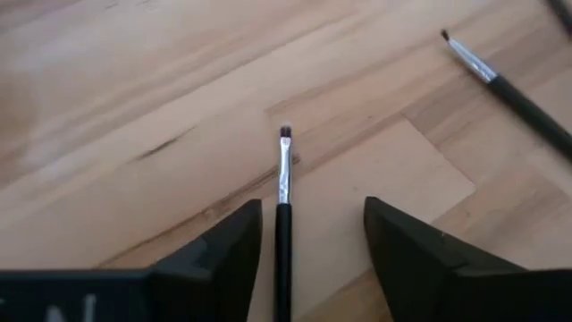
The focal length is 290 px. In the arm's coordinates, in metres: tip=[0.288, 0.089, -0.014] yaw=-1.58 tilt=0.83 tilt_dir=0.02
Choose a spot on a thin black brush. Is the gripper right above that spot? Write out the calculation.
Thin black brush: pixel (283, 224)
Where the gripper would land: (315, 214)
Gap right in the picture ~ -0.012 m
Gap up in the picture ~ -0.005 m
Picture right, in the arm's axes = (cos(yaw), sin(yaw)) = (cos(-1.58), sin(-1.58)) = (-0.009, -1.000)
Picture up, in the arm's axes = (-sin(yaw), cos(yaw)) = (1.000, -0.009)
Move = gap right * picture right + gap up * picture up = -0.012 * (-0.009, -1.000) + (-0.005) * (1.000, -0.009) = (-0.005, 0.012) m
New position = tip + move = (0.288, 0.089) + (-0.005, 0.012) = (0.283, 0.101) m
Distance to move = sqrt((-0.005)**2 + 0.012**2) = 0.013 m
Lined up (within 0.02 m)? 0.013 < 0.02, so yes
